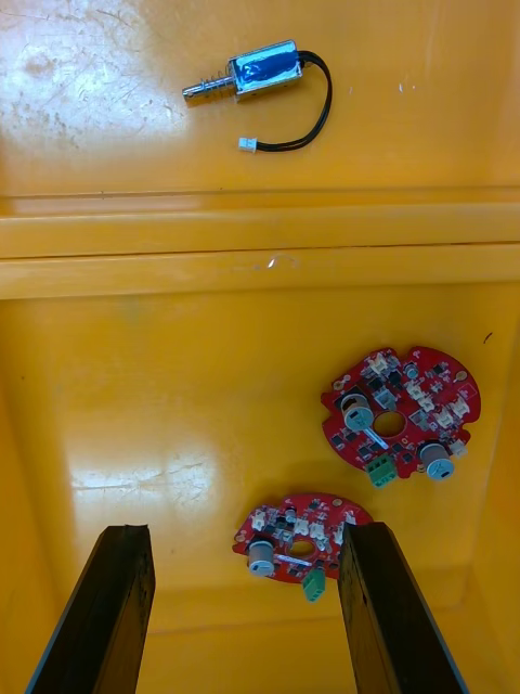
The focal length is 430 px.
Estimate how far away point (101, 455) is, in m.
0.259
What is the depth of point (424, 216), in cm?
16.0
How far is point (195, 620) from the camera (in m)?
0.310
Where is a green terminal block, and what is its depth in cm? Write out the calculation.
Pixel: (381, 471)
Edges: (370, 477), (394, 463)
Size in pixels = √((394 - 370)² + (477 - 463)²) = 28 px
Real size ≈ 1.7 cm
Depth = focal length · real size / size in pixels = 430 · 1.7 / 28 = 26.1 cm
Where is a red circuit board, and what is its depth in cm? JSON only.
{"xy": [320, 522], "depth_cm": 26.9}
